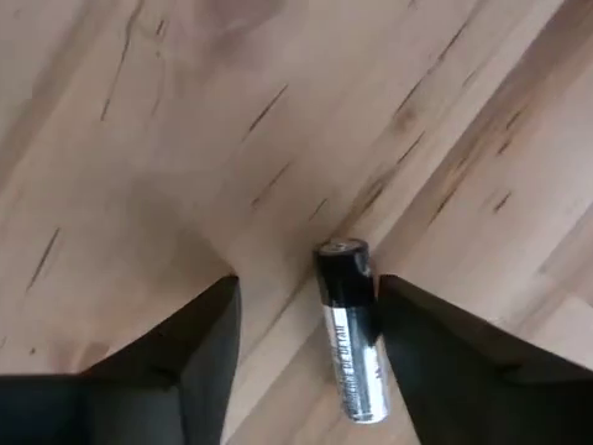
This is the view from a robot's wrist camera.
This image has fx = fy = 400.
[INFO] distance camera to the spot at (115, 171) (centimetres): 9.6
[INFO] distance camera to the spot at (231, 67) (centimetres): 9.6
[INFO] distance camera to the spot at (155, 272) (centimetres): 10.2
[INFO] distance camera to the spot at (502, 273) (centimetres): 11.7
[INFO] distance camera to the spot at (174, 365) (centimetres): 6.0
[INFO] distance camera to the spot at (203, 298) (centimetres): 8.8
